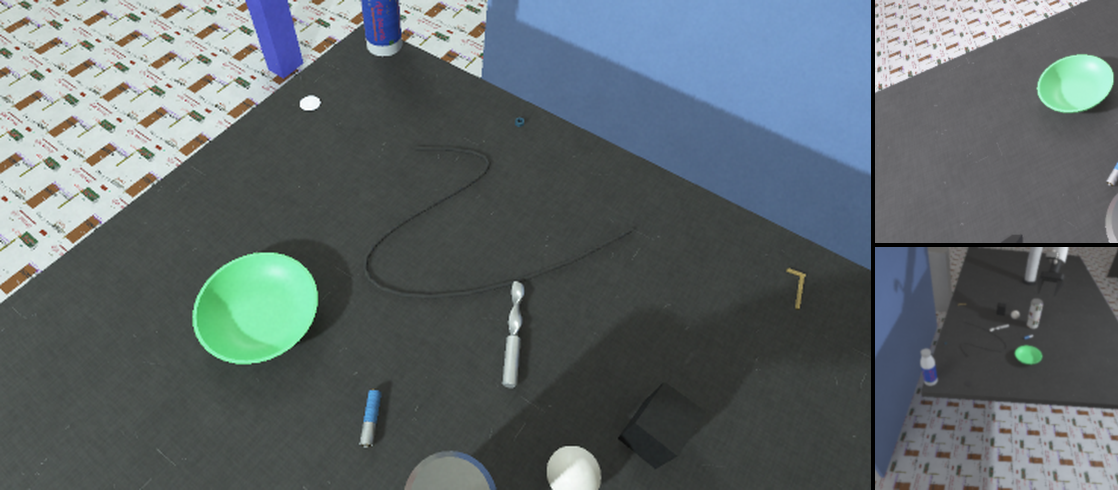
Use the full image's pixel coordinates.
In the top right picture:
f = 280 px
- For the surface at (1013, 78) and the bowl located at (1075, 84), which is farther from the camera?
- the surface at (1013, 78)
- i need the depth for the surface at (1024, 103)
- 42.8 centimeters
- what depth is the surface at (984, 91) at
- 47.8 centimeters
